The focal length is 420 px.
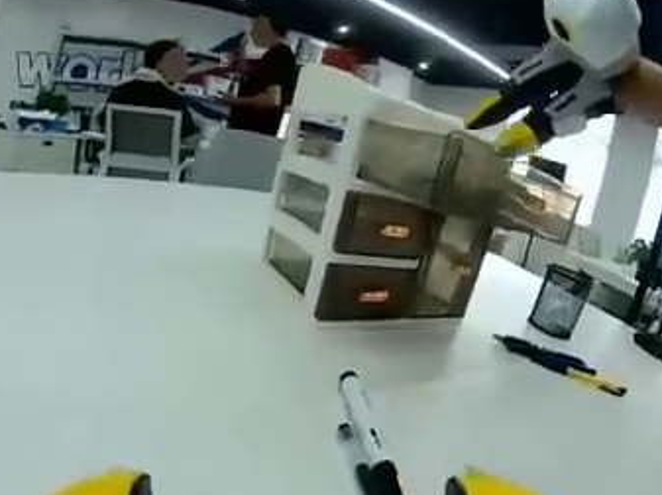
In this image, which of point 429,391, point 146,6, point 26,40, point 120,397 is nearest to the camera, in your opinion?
point 120,397

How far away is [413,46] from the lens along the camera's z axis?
17.499 ft

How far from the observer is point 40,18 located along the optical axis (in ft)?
11.515

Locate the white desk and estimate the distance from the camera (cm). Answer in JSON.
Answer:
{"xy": [55, 354], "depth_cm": 24.1}

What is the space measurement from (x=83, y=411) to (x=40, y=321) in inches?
4.75

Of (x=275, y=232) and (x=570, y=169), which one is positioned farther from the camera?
(x=570, y=169)

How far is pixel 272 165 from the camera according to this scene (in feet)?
5.469

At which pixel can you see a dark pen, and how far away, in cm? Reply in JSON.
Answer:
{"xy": [560, 366], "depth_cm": 43.6}

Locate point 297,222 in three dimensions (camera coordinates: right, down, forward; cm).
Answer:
(-3.6, -2.7, 44.8)

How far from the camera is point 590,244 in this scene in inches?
104.80

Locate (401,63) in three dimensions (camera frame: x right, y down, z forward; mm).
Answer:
(1105, -2805, 5833)

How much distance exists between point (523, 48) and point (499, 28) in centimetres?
49.2

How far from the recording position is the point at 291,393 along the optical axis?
283 millimetres

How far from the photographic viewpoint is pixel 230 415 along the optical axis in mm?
242

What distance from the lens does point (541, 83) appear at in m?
0.329

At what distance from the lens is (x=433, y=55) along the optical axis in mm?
5489

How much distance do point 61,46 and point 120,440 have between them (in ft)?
17.785

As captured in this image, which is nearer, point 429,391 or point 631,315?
point 429,391

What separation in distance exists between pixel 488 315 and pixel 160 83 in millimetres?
2227
